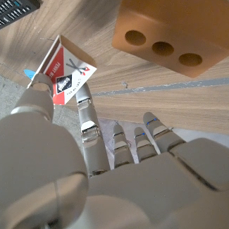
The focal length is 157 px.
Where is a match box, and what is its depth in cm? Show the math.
Location: (63, 69)
Edges: (45, 57), (80, 88)
Size in the image = √((80 - 45)² + (88 - 57)²) = 47 px
Physical size ≈ 3.7 cm
Depth = focal length · physical size / size in the image = 157 · 3.7 / 47 = 12.4 cm
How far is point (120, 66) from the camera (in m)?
0.285
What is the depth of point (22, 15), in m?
0.217
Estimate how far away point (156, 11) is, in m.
0.126
